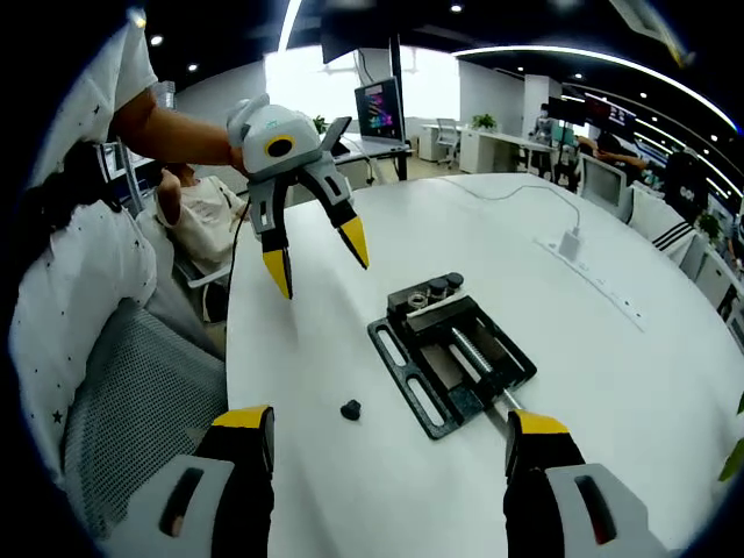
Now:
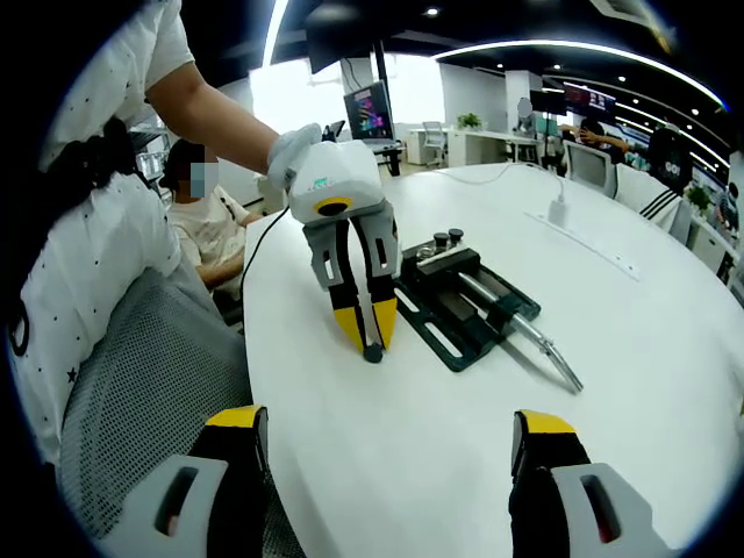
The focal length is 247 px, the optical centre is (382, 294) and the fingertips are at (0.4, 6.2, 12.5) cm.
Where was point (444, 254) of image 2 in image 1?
[439, 303]
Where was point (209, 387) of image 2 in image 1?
[191, 419]
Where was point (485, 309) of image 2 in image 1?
[475, 373]
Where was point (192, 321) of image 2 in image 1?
[172, 352]
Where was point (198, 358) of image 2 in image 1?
[179, 389]
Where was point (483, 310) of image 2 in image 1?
[472, 373]
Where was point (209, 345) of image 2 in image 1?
[190, 375]
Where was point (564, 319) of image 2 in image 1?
[560, 381]
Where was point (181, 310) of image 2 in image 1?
[161, 342]
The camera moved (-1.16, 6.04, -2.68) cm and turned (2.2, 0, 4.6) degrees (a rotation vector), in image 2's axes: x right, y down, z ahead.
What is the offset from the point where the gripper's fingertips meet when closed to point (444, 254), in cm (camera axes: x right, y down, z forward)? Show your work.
Match in image 1: (439, 303)
Lens distortion: small
Without the rotation = (439, 303) rotated by (-2.2, 0, -4.6) degrees = (440, 308)
Parallax in y = 308 − 254 = 54 px
Pixels from centre = 308 − 294 = 14 px
Depth = (focal length × move down − pixels from centre × move ahead) ÷ parallax = (247 × 6.04 − 14 × (-2.68)) ÷ 54 = (1491.88 − (-37.52)) ÷ 54 = 1529.4 ÷ 54 = 28.3 cm
Right of the camera ≈ 7.3 cm
Down from the camera ≈ -4.8 cm
Offset = (right, down, depth) − fingertips = (7.3, -4.8, 28.3) − (0.4, 6.2, 12.5) = (6.9, -11.0, 15.8) cm
Would the fingertips close on that exact spot? no
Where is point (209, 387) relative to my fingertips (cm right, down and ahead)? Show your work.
Match in image 1: (191, 419)
Lens distortion: too large to triangulate
Estimated depth ≈ 19.9 cm
Right of the camera ≈ -18.1 cm
Down from the camera ≈ 9.7 cm
Offset = (right, down, depth) − fingertips = (-18.1, 9.7, 19.9) − (0.4, 6.2, 12.5) = (-18.5, 3.5, 7.4) cm
Would the fingertips close on that exact spot? no
